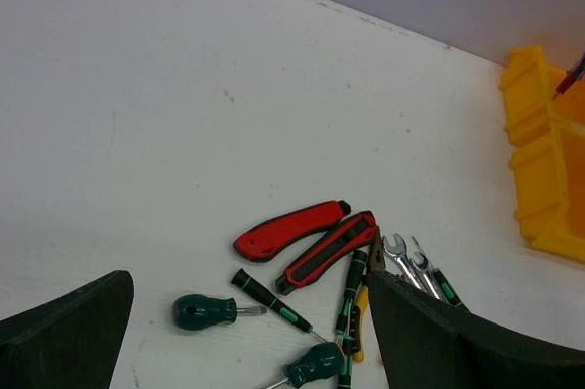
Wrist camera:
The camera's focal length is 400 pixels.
Measured horizontally, which is nearer the right border of the photo: the red-black cutter at column 353, row 234 or the black-green screwdriver at column 243, row 280? the red-black cutter
If the red-black cutter at column 353, row 234 slides left in the image, does the sideways gap between it and the black-green screwdriver at column 243, row 280 get smaller? yes
